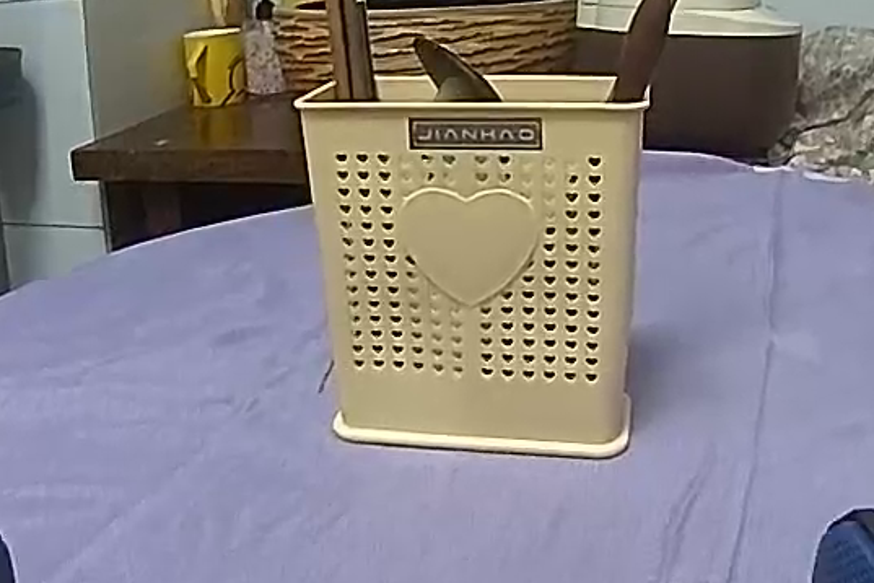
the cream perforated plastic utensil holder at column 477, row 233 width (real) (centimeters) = 13
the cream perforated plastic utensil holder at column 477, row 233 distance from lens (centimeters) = 41
